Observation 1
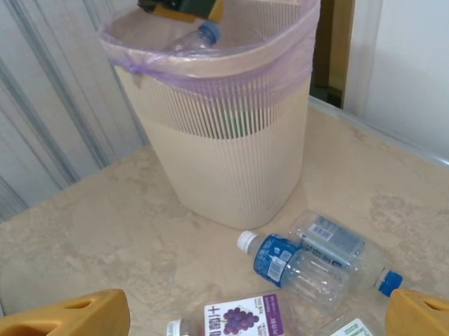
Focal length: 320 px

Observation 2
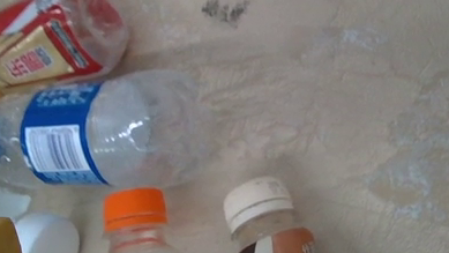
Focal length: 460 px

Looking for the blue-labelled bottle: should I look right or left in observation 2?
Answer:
left
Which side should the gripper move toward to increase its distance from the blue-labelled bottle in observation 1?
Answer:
left
